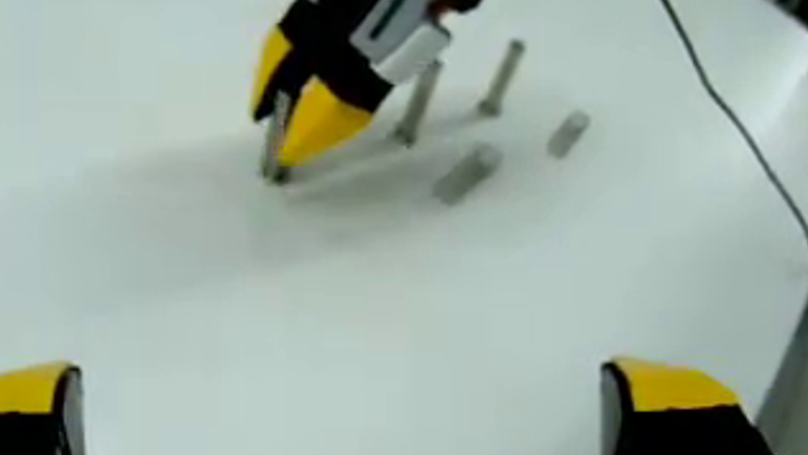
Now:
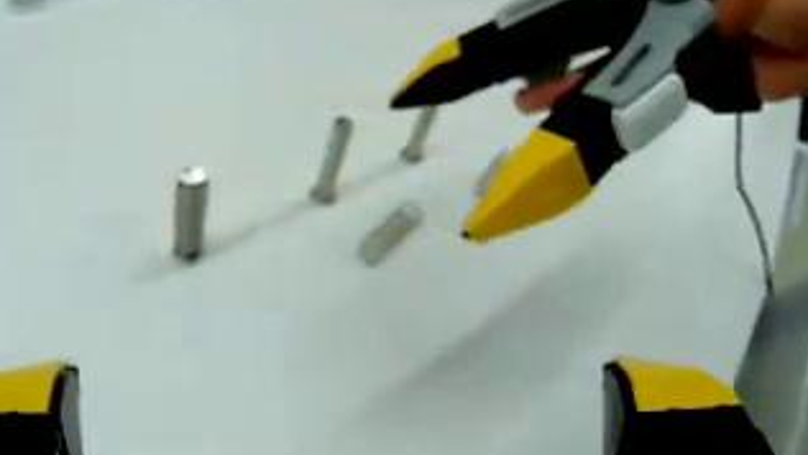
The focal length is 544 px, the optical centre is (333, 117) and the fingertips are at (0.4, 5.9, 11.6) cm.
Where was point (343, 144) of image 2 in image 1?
[430, 89]
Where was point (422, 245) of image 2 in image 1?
[497, 191]
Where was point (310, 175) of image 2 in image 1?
[395, 116]
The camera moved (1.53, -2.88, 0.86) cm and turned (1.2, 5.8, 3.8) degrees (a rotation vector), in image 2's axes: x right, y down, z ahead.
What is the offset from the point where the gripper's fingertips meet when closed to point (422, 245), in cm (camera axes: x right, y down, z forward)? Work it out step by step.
Same point in image 1: (497, 191)
Lens distortion: small
With the camera's turn undone = (497, 191) rotated by (-1.2, -5.8, -3.8) degrees = (444, 192)
Disparity in y = 192 − 245 = -53 px
Pixels from centre = 192 − 117 = 75 px
Depth = (focal length × move down − pixels from centre × move ahead) ÷ disparity = (544 × (-2.88) − 75 × 0.86) ÷ (-53) = (-1566.72 − 64.5) ÷ (-53) = -1631.22 ÷ (-53) = 30.8 cm
Right of the camera ≈ 5.2 cm
Down from the camera ≈ 7.5 cm
From the fingertips = (right, down, depth) − fingertips = (5.2, 7.5, 30.8) − (0.4, 5.9, 11.6) = (4.8, 1.6, 19.2) cm
Would the fingertips close on that exact spot? no
